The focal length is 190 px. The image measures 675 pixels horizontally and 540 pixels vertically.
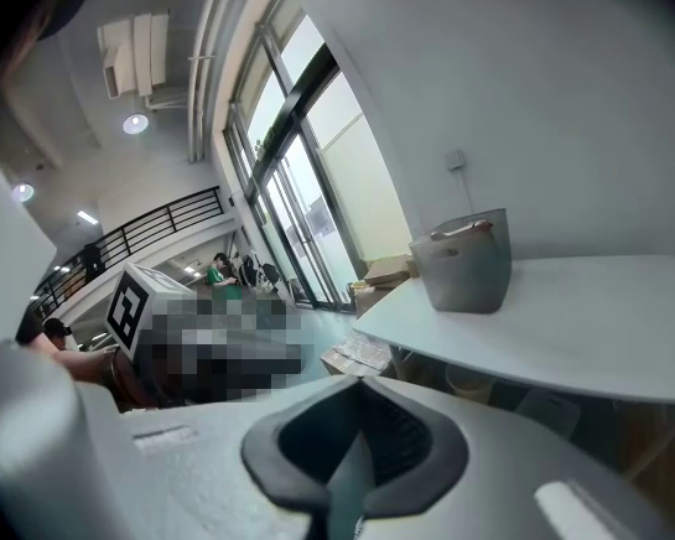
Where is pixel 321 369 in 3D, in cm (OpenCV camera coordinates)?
(-18.1, 101.3, 175.9)

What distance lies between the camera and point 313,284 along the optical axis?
3333 mm

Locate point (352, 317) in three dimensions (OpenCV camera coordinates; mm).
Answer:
(202, 668, 2549)

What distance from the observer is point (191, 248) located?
13.387 ft

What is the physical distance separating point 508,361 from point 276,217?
3.527 metres

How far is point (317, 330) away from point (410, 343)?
2.388 m

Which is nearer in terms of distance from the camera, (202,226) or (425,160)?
(425,160)

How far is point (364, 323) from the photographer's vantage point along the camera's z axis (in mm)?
714

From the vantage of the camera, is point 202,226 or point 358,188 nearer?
point 358,188

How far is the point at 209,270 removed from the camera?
113.85 inches

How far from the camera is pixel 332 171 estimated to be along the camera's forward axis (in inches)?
73.20

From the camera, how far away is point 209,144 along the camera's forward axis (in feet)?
12.570

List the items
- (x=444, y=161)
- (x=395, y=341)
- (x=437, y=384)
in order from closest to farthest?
(x=395, y=341) → (x=444, y=161) → (x=437, y=384)

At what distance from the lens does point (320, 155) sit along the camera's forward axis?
1.865 meters

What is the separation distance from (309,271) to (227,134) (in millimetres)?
3782

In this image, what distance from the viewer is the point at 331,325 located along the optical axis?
264.9 centimetres

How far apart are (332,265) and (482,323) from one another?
226.9 cm

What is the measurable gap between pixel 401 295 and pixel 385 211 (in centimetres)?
101.7

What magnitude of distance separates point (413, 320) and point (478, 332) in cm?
22.7

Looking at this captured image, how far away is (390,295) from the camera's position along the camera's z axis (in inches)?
33.99

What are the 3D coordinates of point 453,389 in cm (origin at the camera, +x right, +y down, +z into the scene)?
(56.2, 58.6, 70.3)

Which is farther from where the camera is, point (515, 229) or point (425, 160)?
point (425, 160)

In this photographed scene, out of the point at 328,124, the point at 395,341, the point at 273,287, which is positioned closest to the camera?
the point at 395,341
